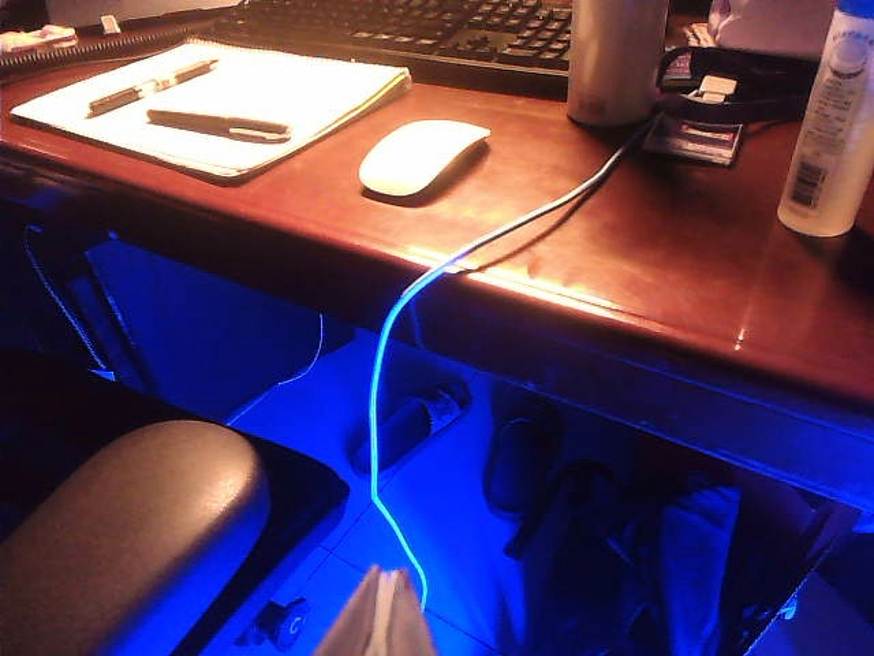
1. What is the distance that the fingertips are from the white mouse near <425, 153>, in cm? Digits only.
36.0
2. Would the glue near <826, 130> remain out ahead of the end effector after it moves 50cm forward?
No
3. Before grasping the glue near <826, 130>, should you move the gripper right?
Yes
